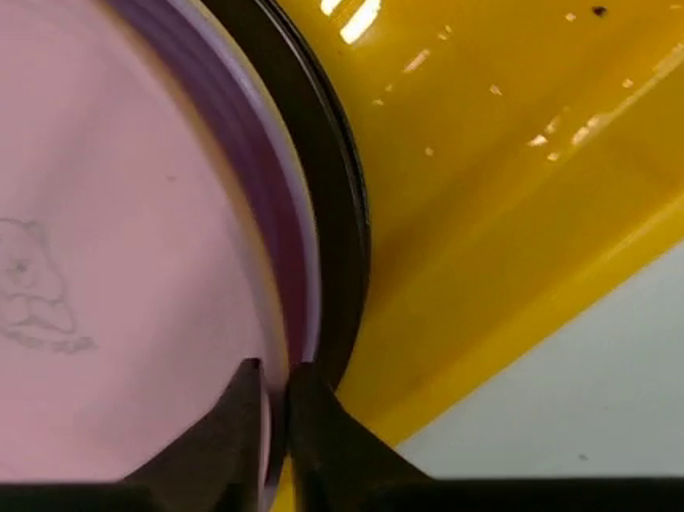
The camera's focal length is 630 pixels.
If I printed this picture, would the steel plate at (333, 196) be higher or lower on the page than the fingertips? The steel plate at (333, 196) is higher in the picture.
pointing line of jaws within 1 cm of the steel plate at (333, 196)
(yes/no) No.
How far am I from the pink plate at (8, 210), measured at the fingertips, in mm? Estimated at 83 mm.
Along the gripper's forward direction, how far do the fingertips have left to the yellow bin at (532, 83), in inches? 3.5 in forward.
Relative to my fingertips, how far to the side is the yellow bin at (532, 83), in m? I'd say 0.078 m right.
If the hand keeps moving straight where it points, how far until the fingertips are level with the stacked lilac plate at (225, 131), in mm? I'd say 41 mm.
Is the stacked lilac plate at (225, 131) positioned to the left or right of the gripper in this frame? I'd say left.
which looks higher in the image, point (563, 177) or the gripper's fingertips Point (563, 177) is higher in the image.
